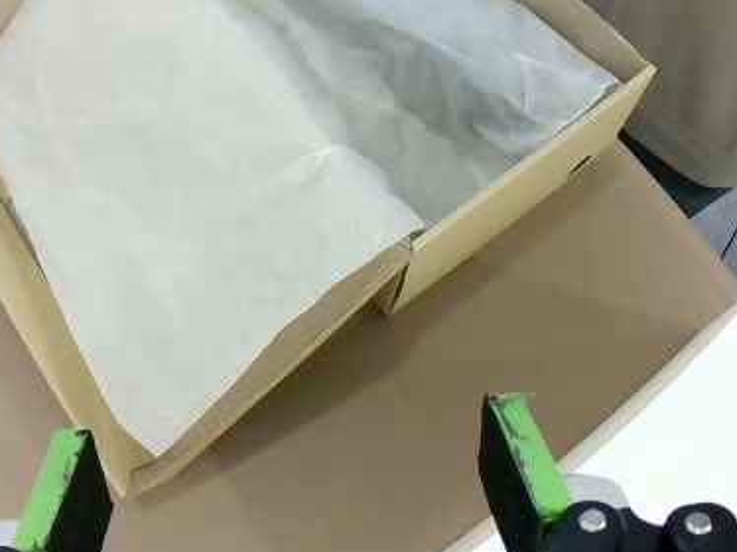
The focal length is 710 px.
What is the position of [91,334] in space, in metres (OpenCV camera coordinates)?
(-0.169, 0.037, 0.414)

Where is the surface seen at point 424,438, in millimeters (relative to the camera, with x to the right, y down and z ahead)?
(37, 104, 447)

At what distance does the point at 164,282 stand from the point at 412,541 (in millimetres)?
219

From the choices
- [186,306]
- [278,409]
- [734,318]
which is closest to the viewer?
[734,318]

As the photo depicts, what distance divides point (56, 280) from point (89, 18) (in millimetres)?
175

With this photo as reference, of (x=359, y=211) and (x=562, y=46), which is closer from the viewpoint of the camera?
(x=359, y=211)

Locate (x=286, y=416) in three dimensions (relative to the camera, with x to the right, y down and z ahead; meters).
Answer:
(-0.051, 0.090, 0.446)

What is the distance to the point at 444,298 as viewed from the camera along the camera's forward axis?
481 millimetres

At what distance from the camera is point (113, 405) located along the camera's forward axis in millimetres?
399

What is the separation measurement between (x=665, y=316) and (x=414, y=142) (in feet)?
0.736

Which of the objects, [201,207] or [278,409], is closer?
[201,207]

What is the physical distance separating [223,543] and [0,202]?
0.974 feet

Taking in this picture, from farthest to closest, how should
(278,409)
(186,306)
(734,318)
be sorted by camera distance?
(278,409) → (186,306) → (734,318)

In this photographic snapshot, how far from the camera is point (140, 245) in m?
0.413

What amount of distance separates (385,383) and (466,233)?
11.4 cm

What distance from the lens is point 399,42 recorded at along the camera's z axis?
49.0 centimetres

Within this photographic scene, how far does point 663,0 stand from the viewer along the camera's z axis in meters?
0.555

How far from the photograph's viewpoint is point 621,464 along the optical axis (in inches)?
12.31

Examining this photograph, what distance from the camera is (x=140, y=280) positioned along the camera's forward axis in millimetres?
412

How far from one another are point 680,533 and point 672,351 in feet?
1.382

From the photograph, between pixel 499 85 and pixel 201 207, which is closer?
pixel 201 207

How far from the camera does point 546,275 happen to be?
1.617 feet

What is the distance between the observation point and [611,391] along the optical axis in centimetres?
46.7
